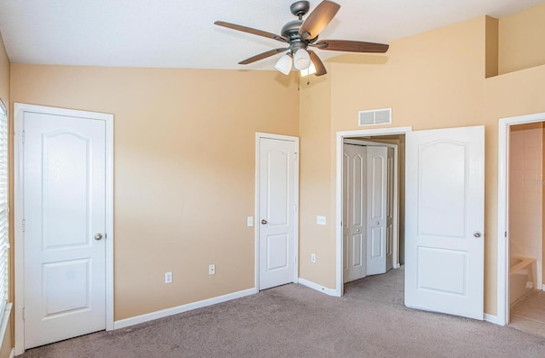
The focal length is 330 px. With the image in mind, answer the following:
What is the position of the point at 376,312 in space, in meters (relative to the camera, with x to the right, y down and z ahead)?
(1.18, 1.52, 3.68)

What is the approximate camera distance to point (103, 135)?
10.8 ft

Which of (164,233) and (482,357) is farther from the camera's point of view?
(164,233)

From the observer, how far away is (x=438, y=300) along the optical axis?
358 cm

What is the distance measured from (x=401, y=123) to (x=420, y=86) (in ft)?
1.49

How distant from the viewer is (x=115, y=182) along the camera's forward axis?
336 cm

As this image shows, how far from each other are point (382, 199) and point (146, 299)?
3737mm

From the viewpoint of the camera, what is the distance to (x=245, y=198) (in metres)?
4.32

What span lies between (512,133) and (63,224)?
561 cm

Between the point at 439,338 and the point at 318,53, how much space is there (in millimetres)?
3320

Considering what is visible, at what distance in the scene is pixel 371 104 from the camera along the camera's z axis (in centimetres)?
402

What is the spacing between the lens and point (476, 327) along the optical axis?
322 centimetres

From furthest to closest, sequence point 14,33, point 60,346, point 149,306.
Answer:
point 149,306 → point 60,346 → point 14,33

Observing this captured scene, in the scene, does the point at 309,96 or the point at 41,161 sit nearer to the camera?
the point at 41,161

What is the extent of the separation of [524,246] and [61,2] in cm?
584

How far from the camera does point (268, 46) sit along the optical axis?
10.9 feet

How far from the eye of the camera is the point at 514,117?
313 centimetres

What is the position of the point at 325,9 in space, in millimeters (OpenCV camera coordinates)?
(308, -989, 1914)

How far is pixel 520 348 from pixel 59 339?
419 cm

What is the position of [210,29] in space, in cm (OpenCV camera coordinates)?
(-53, -128, 282)

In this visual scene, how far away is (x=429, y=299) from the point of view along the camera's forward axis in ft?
11.9

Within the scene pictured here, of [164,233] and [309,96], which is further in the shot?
[309,96]

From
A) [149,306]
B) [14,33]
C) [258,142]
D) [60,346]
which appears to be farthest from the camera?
[258,142]
